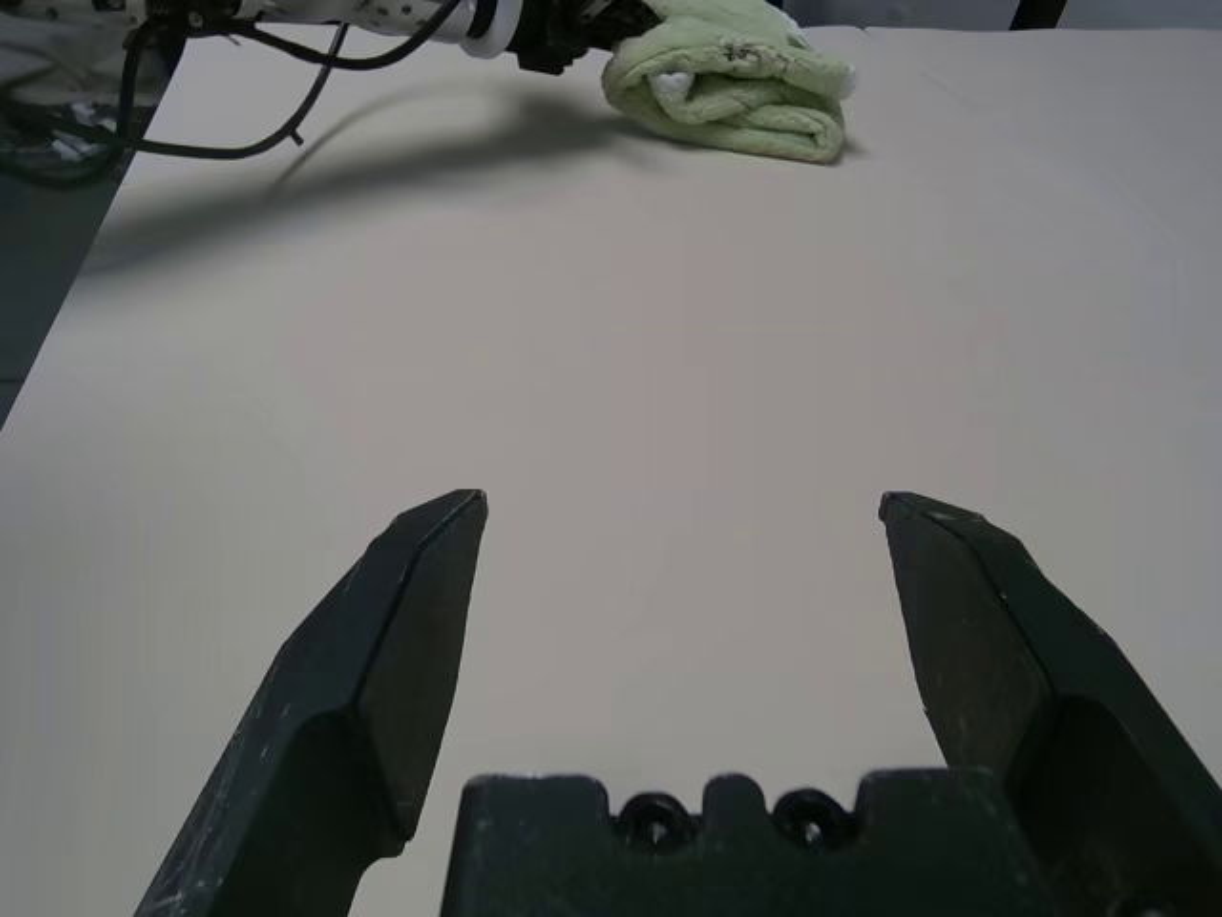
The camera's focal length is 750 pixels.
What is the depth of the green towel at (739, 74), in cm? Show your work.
Actual span ~ 15.1 cm
Edges: (613, 55), (848, 91)
Apparent span = sqrt((848 - 613)**2 + (91 - 55)**2) = 238 px
Depth = focal length * actual span / apparent span = 750 * 15.1 / 238 = 47.6 cm
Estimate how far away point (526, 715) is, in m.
0.192
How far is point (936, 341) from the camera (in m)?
0.337
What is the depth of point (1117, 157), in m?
0.540
